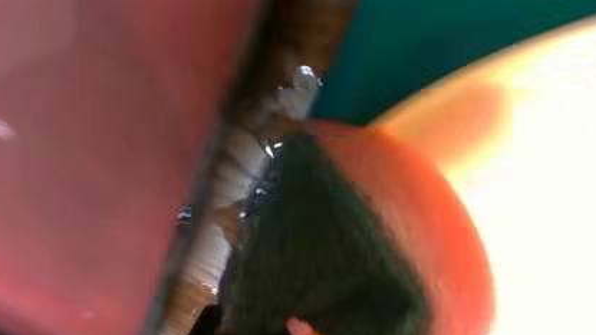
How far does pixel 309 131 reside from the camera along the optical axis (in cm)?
10.1

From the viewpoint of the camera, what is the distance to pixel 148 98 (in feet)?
0.387

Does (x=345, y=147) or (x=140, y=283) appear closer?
(x=345, y=147)

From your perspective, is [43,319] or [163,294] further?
[43,319]

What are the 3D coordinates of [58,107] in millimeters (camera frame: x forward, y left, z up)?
(126, 69, 17)

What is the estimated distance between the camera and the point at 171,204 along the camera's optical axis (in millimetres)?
134

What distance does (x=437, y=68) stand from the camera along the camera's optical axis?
95 mm

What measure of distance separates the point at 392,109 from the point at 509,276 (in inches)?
1.89

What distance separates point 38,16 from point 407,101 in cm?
9.5

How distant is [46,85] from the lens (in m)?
0.124

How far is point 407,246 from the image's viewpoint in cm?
9.6

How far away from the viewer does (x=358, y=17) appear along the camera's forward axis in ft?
0.314

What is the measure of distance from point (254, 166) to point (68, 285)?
9.9cm

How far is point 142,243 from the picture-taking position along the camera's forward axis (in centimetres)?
14.5

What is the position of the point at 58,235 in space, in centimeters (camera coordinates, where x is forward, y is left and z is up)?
(15.4, 8.4, -2.4)

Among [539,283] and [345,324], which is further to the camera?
[539,283]

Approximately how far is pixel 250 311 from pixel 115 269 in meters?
0.096
